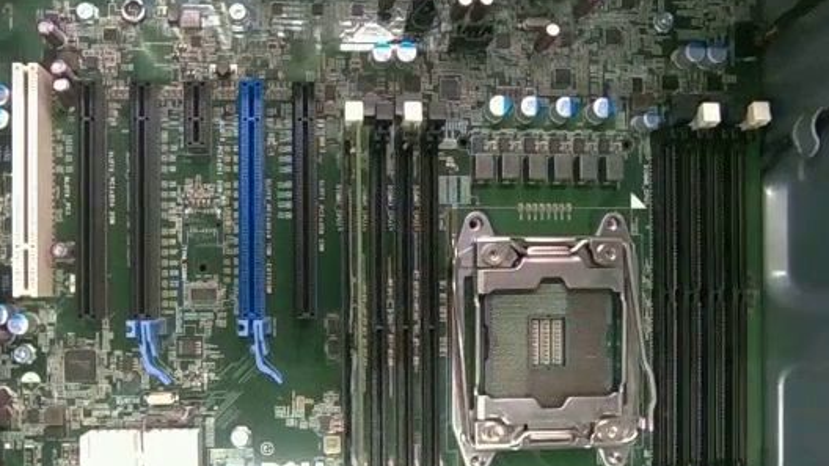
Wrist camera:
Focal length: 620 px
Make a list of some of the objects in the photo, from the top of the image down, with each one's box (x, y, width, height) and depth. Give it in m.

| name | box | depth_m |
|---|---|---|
| cylindrical capacitor | [534, 22, 28, 31] | 0.239 |
| cylindrical capacitor | [670, 42, 37, 27] | 0.243 |
| white PCI slot | [11, 63, 42, 235] | 0.226 |
| blue expansion slot | [237, 78, 46, 306] | 0.234 |
| black PCIe slot | [77, 82, 31, 237] | 0.233 |
| black RAM slot | [184, 82, 26, 69] | 0.236 |
| black PCIe slot | [292, 83, 27, 236] | 0.239 |
| black PCIe slot | [129, 83, 33, 237] | 0.238 |
| cylindrical capacitor | [548, 96, 28, 30] | 0.241 |
| cylindrical capacitor | [584, 97, 30, 29] | 0.241 |
| cylindrical capacitor | [6, 311, 33, 26] | 0.232 |

